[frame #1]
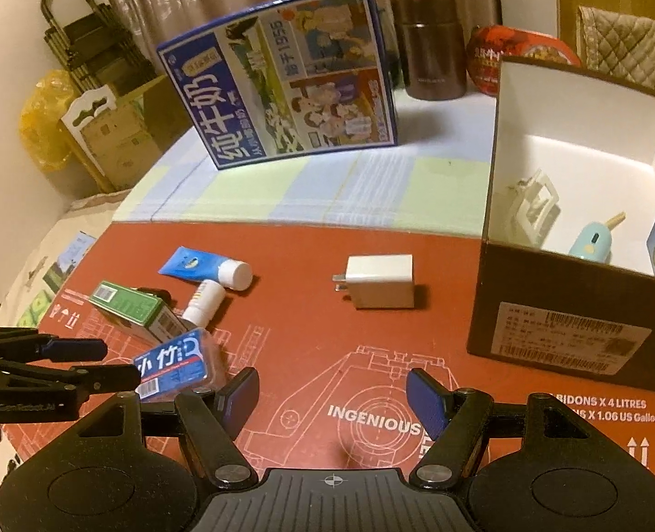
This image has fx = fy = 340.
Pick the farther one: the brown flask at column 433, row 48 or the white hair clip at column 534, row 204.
brown flask

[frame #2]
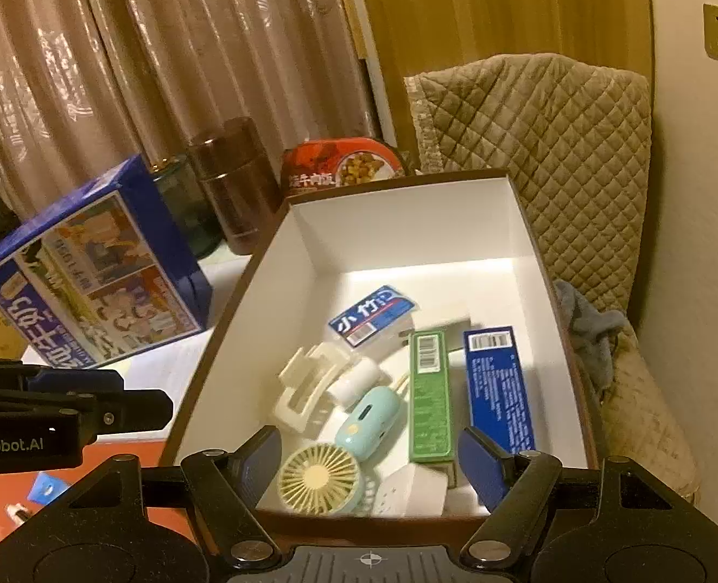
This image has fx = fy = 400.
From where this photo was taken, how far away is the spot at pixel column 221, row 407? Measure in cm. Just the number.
27.9

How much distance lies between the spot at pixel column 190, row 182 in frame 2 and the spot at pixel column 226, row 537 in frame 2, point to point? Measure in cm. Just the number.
63.0

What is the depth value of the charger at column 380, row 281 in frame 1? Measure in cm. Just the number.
25.3

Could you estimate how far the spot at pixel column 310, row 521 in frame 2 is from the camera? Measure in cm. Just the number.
17.2

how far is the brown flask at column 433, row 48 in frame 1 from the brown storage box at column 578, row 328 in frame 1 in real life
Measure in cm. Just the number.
47.3

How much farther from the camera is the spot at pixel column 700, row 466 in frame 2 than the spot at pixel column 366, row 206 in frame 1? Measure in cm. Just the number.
16.6

